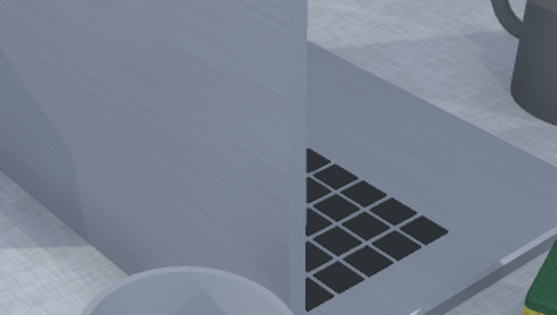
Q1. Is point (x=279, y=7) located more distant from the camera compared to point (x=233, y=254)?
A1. no

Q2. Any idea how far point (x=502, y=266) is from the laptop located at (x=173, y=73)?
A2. 19.8 cm

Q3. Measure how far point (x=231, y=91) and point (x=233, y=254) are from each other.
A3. 7.6 cm

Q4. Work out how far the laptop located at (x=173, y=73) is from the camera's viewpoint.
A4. 42.6 cm

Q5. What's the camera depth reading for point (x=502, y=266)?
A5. 54.3 cm

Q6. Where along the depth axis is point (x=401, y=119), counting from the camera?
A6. 64.4 cm

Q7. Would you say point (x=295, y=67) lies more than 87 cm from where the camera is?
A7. no

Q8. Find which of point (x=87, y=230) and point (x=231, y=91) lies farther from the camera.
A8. point (x=87, y=230)

